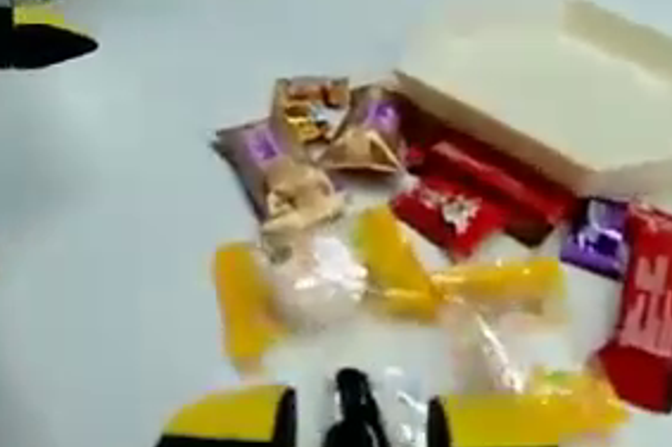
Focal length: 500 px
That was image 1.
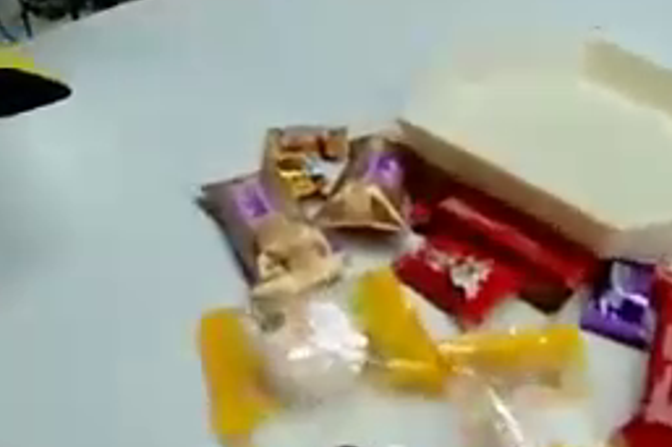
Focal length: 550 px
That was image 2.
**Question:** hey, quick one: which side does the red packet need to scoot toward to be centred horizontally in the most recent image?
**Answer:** left

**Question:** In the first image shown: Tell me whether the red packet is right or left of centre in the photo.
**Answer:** right

